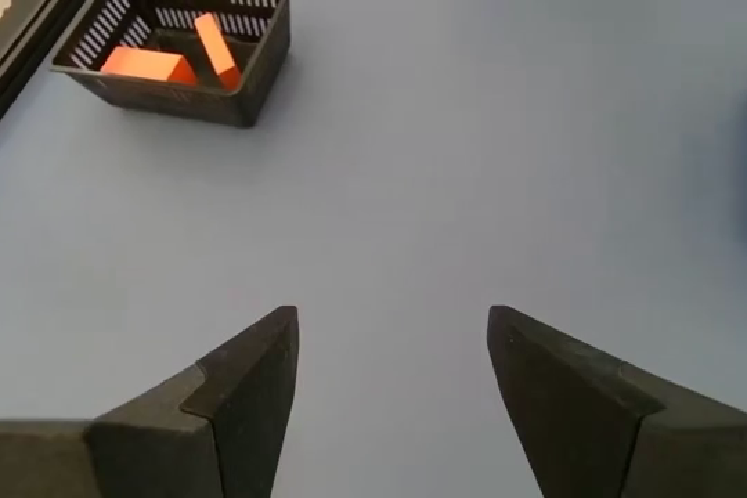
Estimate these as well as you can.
Is the orange-red wedge block at (137, 62) located on the left relative to the gripper in this image? Yes or no?
yes
Would moving the gripper 20 in in its pointing direction leave it still before the orange-red wedge block at (137, 62)? Yes or no?
no
In the tool frame, what's the up-or-down component of the offset to the orange-red wedge block at (137, 62) from the tool axis? Reply in plain English.
Jog 3.0 in up.
